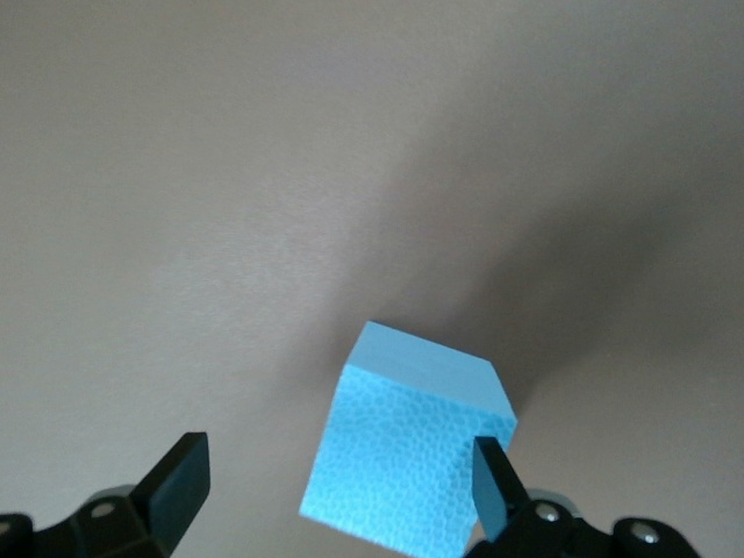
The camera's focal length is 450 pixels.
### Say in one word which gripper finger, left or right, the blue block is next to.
Right

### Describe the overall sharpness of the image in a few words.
Slightly soft and grainy

### Operator check: the blue block at <407, 459> left or right of TCP? Use a full sentence.
With respect to the fingers, the blue block at <407, 459> is located on the right.

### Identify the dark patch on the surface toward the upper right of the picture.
It is a soft shadow cast on the plain surface.

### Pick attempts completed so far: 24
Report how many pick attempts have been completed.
24 pick attempts

